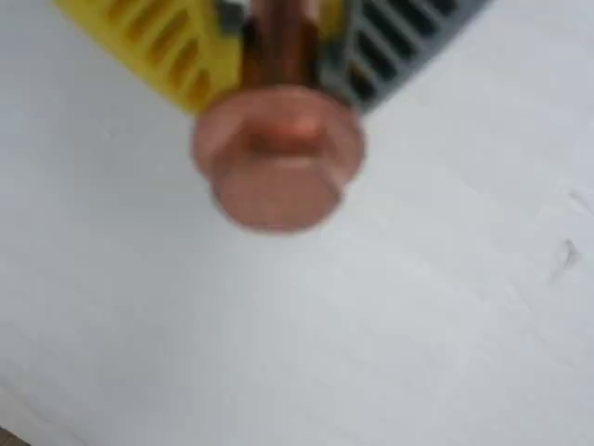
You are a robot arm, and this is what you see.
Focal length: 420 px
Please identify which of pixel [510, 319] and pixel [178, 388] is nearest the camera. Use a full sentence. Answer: Out of pixel [510, 319] and pixel [178, 388], closest to the camera is pixel [178, 388].
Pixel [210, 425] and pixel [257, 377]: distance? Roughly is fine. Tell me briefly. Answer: Straight-line distance, pixel [210, 425] to pixel [257, 377]: 31 mm.
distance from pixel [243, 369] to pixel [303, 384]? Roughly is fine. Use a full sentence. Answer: Going straight from pixel [243, 369] to pixel [303, 384] covers 32 mm.
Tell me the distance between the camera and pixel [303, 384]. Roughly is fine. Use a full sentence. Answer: From the lens, pixel [303, 384] is about 216 mm away.
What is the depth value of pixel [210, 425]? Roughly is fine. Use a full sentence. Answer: Seen from the camera, pixel [210, 425] lies at a depth of 204 mm.
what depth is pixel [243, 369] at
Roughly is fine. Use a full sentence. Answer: The distance from the camera to pixel [243, 369] comes out to 215 mm.
